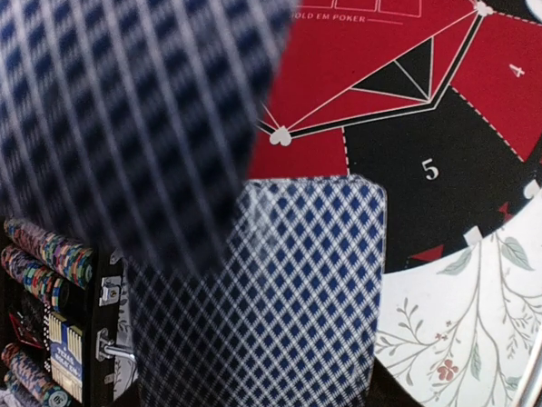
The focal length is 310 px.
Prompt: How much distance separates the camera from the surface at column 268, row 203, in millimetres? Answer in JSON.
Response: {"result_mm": 66}

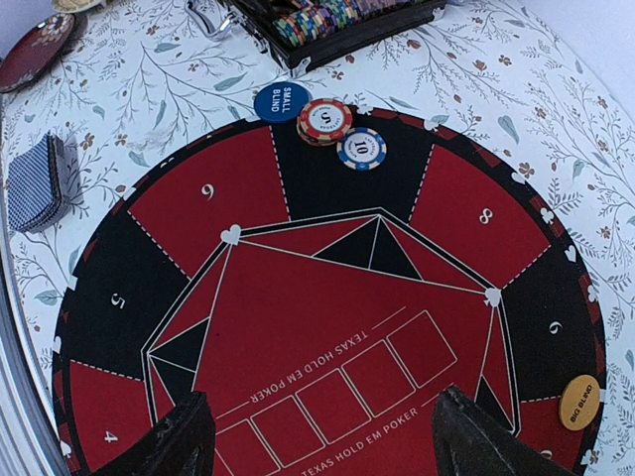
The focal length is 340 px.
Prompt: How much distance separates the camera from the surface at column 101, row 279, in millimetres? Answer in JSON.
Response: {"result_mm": 240}

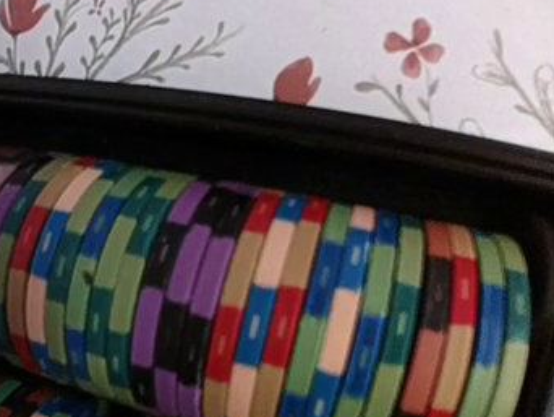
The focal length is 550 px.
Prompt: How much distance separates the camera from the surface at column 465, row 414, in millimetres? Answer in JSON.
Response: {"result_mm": 64}

